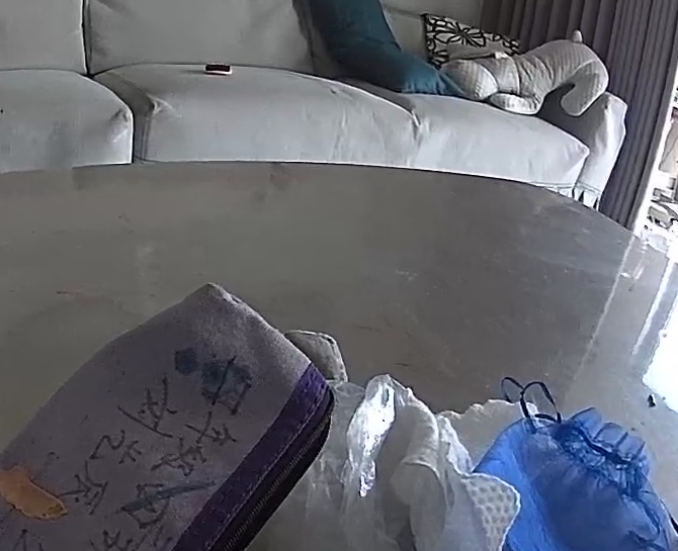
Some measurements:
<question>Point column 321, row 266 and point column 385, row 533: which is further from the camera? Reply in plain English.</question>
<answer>Point column 321, row 266 is further.</answer>
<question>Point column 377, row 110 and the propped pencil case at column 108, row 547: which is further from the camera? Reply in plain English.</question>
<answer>Point column 377, row 110 is further.</answer>
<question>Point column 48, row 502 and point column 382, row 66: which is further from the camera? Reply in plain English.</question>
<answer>Point column 382, row 66 is further.</answer>
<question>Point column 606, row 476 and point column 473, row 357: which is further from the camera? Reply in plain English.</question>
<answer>Point column 473, row 357 is further.</answer>
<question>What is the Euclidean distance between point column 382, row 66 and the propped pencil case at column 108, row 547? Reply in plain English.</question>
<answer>They're about 182.8 centimetres apart.</answer>
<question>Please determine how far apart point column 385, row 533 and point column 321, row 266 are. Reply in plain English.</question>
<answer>Straight line: 32.5 centimetres.</answer>
